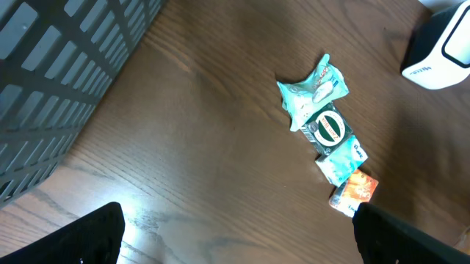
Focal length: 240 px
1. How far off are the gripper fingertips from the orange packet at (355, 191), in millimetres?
Measured from the fingertips, the orange packet at (355, 191) is 351 millimetres away.
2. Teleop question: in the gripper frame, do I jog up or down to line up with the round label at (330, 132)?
In gripper coordinates, pointing straight at the round label at (330, 132) requires the gripper to move down.
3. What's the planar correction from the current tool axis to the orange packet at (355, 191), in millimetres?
The sideways and vertical offset from the gripper's axis to the orange packet at (355, 191) is 191 millimetres right and 182 millimetres down.
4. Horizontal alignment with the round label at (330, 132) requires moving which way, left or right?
To grasp the round label at (330, 132), the jaws have to slide right.
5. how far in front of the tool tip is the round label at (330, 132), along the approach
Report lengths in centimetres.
The remaining forward travel before the fingers are even with the round label at (330, 132) is 26.8 centimetres.
